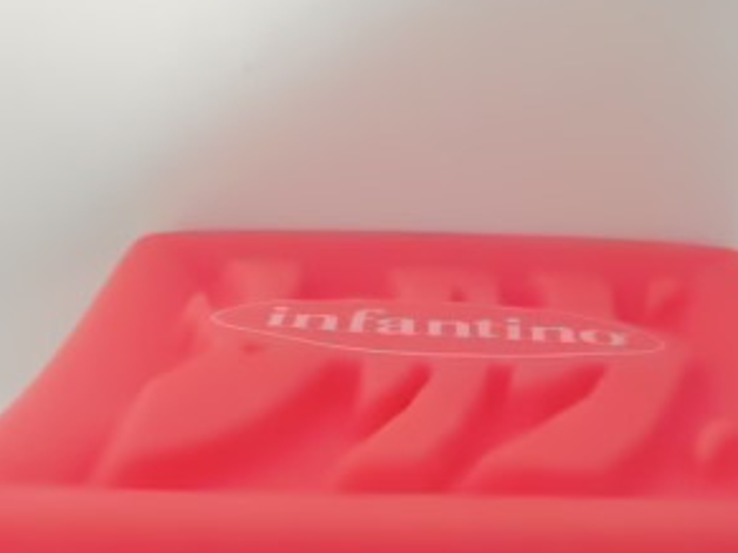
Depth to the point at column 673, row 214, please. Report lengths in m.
approx. 0.112 meters
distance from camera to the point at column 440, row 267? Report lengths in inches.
approx. 4.1 inches
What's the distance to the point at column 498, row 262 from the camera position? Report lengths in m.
approx. 0.106 meters
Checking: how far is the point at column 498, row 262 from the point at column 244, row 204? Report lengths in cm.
approx. 2.4 centimeters
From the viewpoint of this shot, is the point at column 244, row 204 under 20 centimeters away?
yep
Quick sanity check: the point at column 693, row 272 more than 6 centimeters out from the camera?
yep
